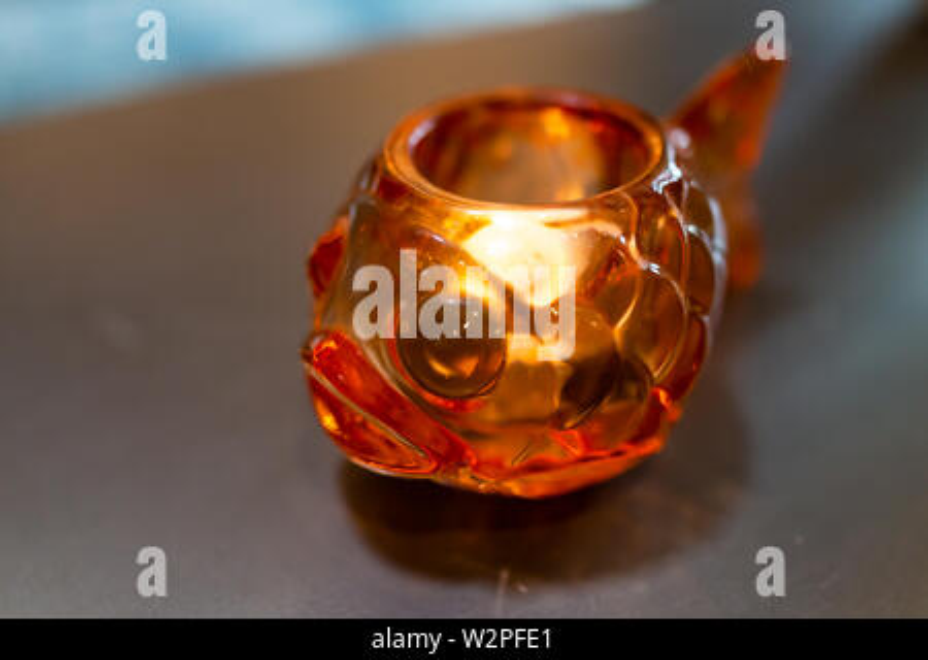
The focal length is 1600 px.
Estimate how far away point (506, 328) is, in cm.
27.3
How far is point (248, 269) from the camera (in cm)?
38.6
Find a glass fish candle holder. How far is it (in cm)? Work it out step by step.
Pixel: (535, 281)
Opposite edges: (333, 434), (778, 79)
Size in the image = √((778 - 333)² + (434 - 79)²) = 569 px
Real size ≈ 10.1 cm
Distance from the camera = focal length · real size / size in the image = 1600 · 10.1 / 569 = 28.4 cm
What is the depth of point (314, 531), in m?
0.305
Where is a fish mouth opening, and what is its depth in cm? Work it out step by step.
Pixel: (528, 147)
Opposite edges: (394, 149), (660, 145)
Size in the image = √((660 - 394)² + (149 - 145)²) = 266 px
Real size ≈ 5.4 cm
Distance from the camera = focal length · real size / size in the image = 1600 · 5.4 / 266 = 32.5 cm
